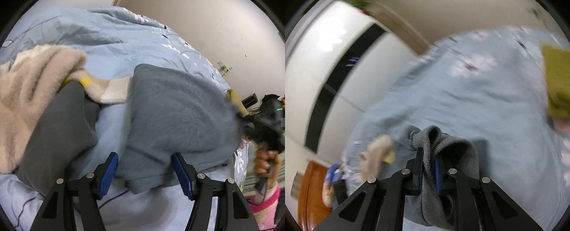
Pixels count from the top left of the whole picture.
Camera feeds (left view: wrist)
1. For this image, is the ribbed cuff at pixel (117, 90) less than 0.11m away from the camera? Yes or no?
No
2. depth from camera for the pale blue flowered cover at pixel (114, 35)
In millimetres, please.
That's 284mm.
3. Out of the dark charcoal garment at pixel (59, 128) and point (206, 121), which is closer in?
The dark charcoal garment at pixel (59, 128), by the look of it.
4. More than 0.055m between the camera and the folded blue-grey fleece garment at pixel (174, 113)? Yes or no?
Yes
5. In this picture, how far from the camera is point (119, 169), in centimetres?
10.7cm or so.
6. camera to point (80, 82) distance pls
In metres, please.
Close to 0.157m.
